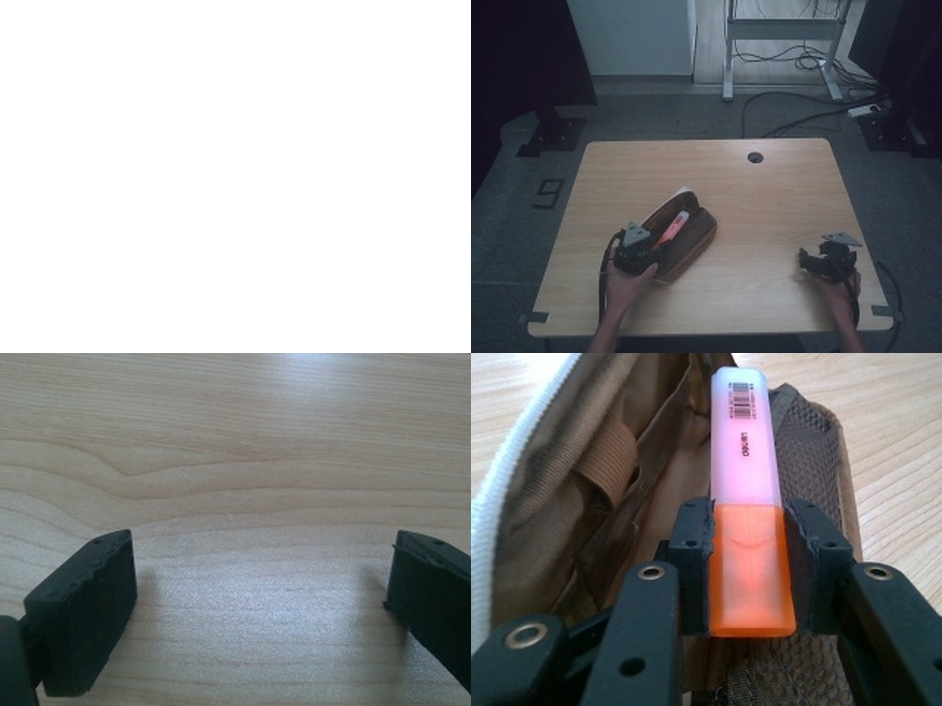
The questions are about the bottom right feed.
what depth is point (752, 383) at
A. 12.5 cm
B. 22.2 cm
A. 12.5 cm
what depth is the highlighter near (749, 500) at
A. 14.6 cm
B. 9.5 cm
B. 9.5 cm
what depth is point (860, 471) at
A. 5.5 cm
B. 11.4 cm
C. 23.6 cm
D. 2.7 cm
C. 23.6 cm
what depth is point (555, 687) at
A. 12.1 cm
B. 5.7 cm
B. 5.7 cm
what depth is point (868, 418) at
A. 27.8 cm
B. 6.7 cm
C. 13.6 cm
A. 27.8 cm
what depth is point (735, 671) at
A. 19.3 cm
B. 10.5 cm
B. 10.5 cm
